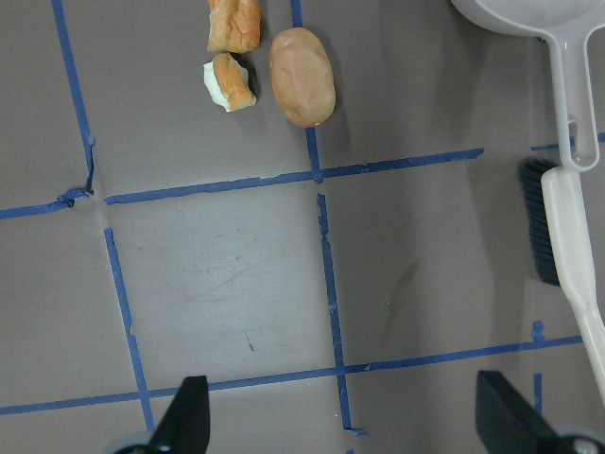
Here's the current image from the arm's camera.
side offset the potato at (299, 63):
Left: 0.8 in
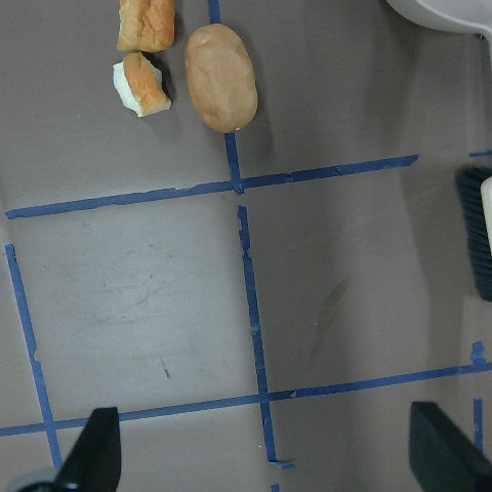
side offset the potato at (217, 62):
Left: 0.8 in
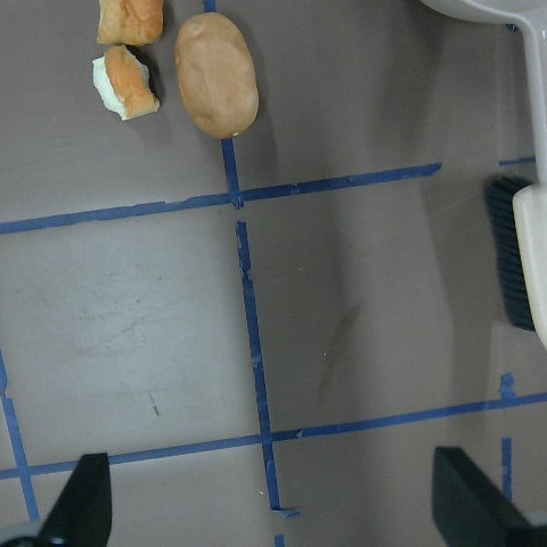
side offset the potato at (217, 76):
Left: 0.8 in
